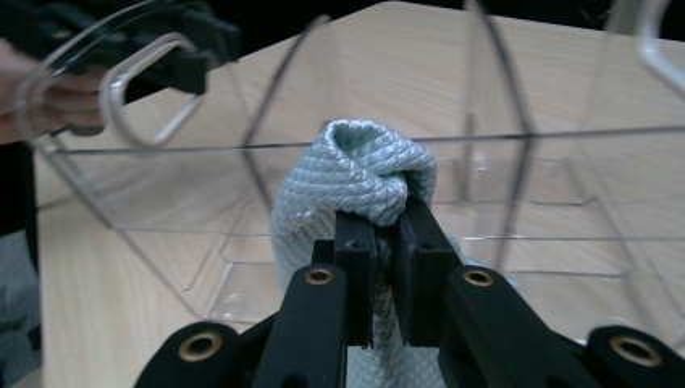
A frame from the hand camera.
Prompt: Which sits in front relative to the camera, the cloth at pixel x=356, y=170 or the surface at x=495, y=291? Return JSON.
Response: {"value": "surface at x=495, y=291"}

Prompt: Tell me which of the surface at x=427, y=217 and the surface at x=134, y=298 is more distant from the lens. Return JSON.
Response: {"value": "surface at x=134, y=298"}

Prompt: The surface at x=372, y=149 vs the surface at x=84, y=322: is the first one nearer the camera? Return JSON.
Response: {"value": true}

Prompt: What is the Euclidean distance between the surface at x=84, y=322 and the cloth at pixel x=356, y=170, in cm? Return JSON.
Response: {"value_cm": 23.2}

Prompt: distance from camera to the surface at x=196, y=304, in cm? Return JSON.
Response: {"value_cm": 21.9}

